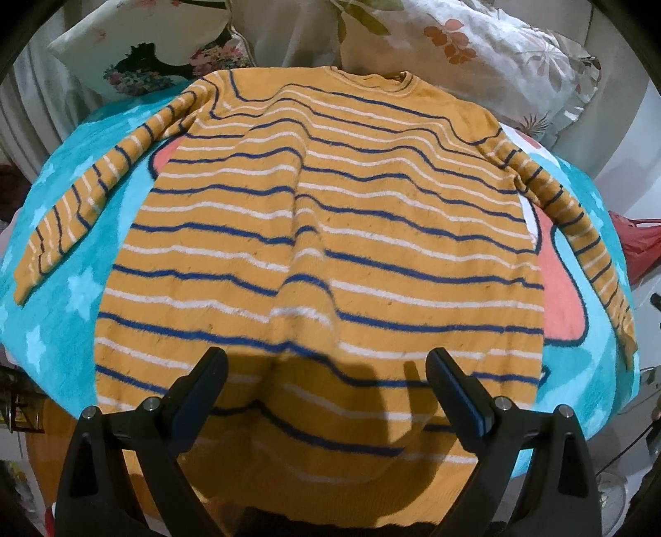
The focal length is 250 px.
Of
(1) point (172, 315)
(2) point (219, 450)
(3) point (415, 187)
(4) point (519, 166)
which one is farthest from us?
(4) point (519, 166)

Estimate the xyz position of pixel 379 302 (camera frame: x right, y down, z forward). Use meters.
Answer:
(0.034, 0.017, 0.160)

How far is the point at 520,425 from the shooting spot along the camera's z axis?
0.167 feet

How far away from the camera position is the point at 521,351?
147mm

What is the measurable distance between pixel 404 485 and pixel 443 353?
0.275ft

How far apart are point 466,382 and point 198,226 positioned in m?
0.187

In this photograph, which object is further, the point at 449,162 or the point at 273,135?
the point at 449,162

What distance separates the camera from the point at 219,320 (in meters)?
0.133

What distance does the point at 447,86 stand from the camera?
28.4 centimetres

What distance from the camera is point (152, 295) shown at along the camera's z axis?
147 millimetres

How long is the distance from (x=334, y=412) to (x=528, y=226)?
0.271 m

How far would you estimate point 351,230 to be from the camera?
0.591 ft

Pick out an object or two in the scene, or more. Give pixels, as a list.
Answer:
- orange sweater [322,231]
- turquoise star blanket [54,289]

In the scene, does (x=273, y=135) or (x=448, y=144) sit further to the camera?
(x=448, y=144)

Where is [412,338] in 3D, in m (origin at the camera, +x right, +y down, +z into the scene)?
(0.053, 0.038, 0.150)

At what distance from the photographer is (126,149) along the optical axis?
188 millimetres

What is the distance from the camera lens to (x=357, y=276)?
16.6 centimetres

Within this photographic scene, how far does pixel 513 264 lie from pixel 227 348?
22.7 centimetres
